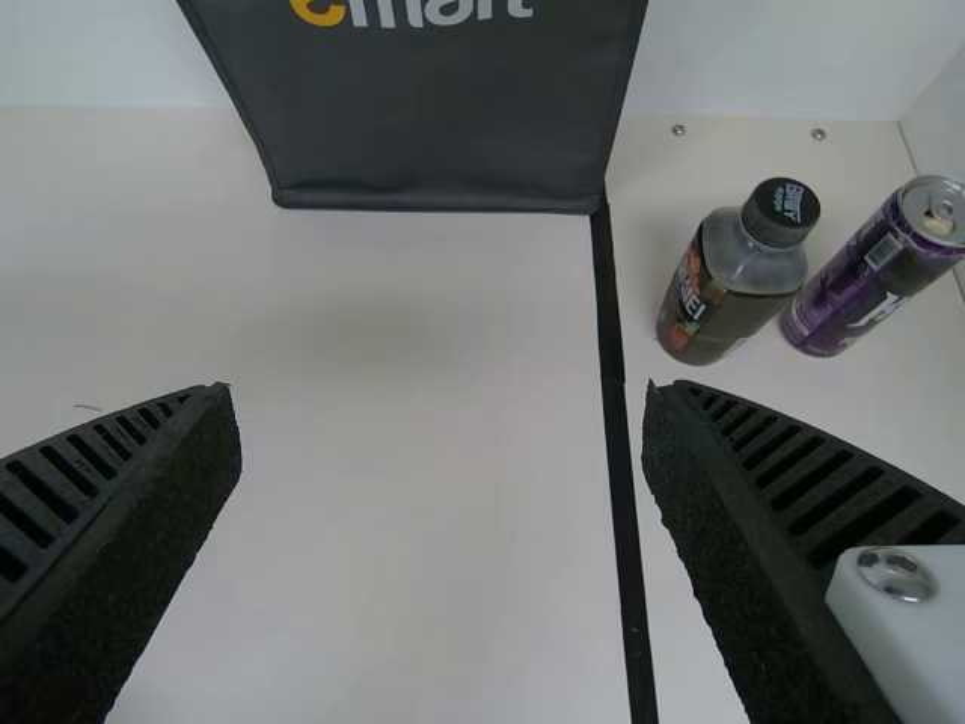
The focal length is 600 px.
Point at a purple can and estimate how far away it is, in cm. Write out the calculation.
Position in the image: (875, 272)
Opposite edges: (852, 236), (908, 299)
Span in the image = √((908 − 852)² + (299 − 236)²) = 84 px
Actual span ≈ 5.6 cm
Distance from the camera = focal length × actual span ÷ span in the image = 600 × 5.6 ÷ 84 = 40.0 cm
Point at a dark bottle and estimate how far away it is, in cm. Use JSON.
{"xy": [732, 279], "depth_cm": 37.6}
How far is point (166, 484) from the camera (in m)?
0.086
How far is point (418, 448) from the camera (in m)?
0.449
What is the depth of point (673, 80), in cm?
57.3
